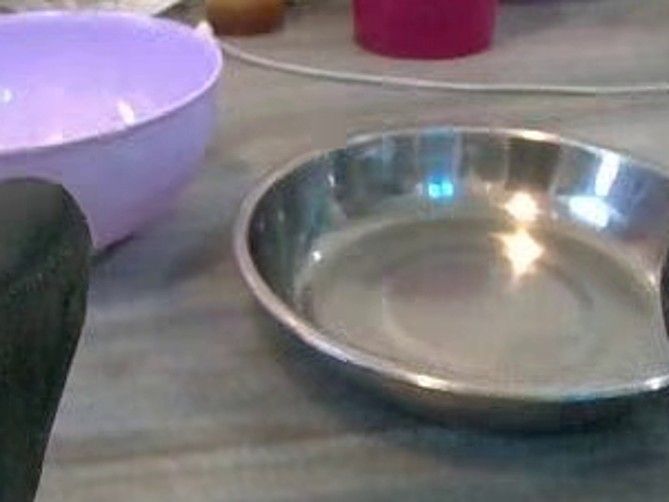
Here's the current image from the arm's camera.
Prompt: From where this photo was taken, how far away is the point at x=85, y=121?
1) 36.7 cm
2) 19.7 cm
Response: 1

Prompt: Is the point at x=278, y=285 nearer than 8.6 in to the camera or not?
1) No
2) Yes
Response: 1

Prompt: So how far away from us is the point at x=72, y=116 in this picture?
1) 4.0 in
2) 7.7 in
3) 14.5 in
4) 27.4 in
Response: 3

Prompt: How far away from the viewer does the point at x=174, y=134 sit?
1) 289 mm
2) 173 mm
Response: 1

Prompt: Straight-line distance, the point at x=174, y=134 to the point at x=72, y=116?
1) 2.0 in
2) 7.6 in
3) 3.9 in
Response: 3

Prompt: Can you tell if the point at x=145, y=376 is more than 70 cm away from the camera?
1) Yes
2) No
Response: 2

